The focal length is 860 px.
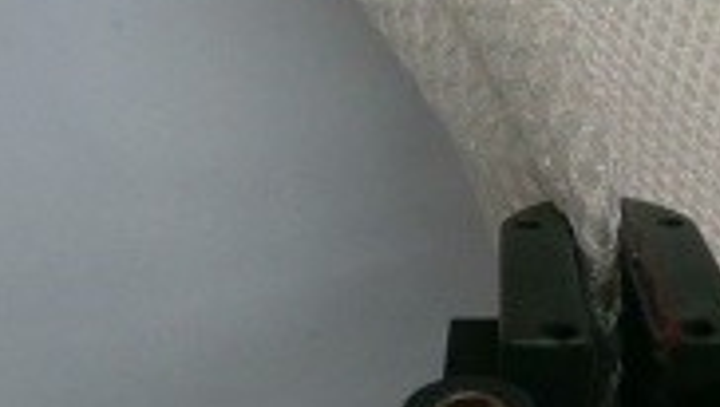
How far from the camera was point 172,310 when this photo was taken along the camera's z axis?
0.144 meters

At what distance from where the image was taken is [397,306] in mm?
143

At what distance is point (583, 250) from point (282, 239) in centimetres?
5.9

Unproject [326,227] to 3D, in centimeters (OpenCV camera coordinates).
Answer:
(-0.5, 0.4, 15.0)

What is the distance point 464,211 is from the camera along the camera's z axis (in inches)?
5.89

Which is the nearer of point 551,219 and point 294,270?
point 551,219

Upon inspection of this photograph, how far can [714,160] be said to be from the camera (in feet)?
0.515

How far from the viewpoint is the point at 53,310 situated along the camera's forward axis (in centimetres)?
14.5

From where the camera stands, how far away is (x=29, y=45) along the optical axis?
0.168 metres

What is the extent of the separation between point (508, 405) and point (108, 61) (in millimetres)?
119

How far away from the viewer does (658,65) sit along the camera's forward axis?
16.5 centimetres

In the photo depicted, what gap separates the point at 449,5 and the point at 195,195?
0.179 feet

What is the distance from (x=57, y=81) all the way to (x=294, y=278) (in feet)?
0.190

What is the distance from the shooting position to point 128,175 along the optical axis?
155 mm

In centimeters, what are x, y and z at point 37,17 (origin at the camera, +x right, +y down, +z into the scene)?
(-5.8, -3.4, 17.1)

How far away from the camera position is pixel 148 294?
0.477 ft

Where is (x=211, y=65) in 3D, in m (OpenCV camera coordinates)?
(-0.026, -0.025, 0.165)

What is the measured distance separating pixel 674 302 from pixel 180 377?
83 millimetres

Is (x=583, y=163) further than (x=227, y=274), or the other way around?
(x=227, y=274)

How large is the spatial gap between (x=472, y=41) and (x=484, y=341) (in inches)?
2.23

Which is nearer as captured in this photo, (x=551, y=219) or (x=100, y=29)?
(x=551, y=219)
